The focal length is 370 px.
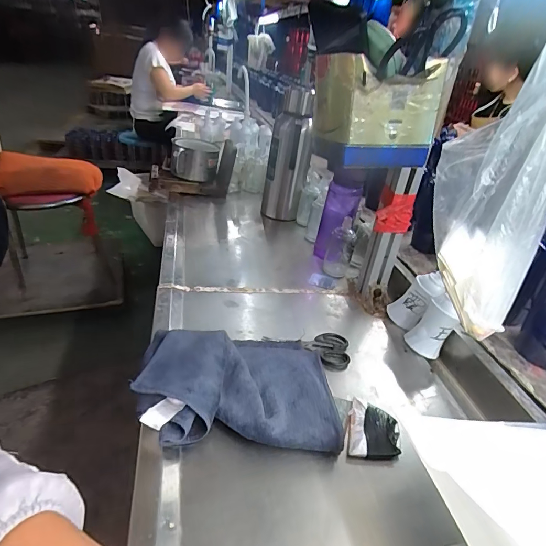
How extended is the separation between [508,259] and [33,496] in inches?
17.48

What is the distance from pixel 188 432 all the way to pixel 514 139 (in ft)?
1.446

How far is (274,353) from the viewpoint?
55.3cm

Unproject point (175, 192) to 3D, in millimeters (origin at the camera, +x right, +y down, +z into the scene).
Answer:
(-268, -221, 1030)

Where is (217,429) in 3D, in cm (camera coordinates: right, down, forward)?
(-6.3, 17.7, 42.4)

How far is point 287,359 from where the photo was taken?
542 mm

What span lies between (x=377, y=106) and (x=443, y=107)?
0.364ft

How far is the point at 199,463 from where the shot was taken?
39.6 centimetres

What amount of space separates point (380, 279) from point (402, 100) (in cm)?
31.4

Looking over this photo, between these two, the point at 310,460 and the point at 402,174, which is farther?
the point at 402,174

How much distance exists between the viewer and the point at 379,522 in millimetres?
370

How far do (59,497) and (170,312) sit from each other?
0.335 meters

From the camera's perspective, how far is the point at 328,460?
417 mm

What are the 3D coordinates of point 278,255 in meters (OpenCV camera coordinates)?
(0.013, -0.040, 0.859)

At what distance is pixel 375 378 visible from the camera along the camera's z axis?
54.8 cm

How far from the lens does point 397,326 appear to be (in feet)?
2.183

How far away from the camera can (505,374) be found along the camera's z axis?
1.770 feet

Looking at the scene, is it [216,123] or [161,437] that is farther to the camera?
[216,123]

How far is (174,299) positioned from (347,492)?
1.251ft

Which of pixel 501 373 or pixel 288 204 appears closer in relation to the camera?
pixel 501 373

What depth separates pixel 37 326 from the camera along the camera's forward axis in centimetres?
148.5

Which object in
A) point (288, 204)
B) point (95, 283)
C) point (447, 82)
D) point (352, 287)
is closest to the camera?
point (447, 82)

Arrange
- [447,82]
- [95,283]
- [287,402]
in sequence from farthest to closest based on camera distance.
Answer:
1. [95,283]
2. [447,82]
3. [287,402]
